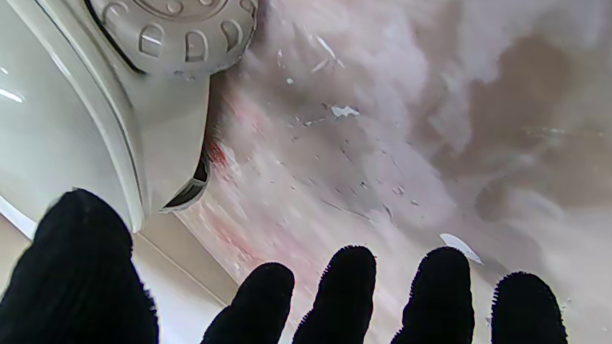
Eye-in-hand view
pixel (456, 210) depth estimate = 16.9 centimeters
distance from pixel (518, 48) to pixel (188, 53) = 9.5 centimeters
pixel (552, 225) ↔ pixel (456, 210) distance = 3.3 centimeters
pixel (581, 109) distance from pixel (560, 281) = 6.7 centimeters
